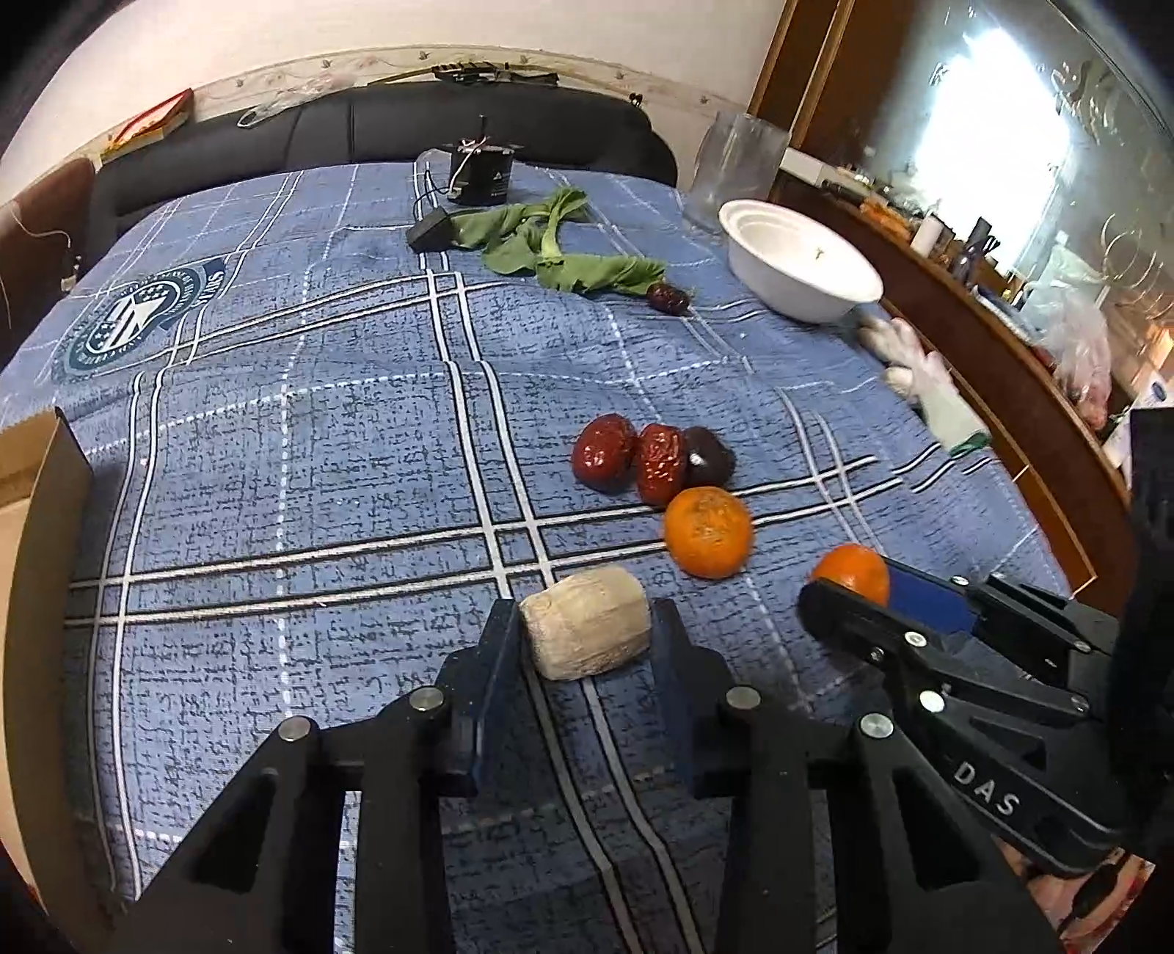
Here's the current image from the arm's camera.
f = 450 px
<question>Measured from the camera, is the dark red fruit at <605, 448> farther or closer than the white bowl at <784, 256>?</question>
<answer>closer</answer>
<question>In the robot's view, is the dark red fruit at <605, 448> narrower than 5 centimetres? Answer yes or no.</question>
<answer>yes</answer>
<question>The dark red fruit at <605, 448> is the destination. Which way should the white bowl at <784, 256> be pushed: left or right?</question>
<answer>left</answer>
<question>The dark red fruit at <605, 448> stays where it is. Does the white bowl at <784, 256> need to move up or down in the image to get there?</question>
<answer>down</answer>
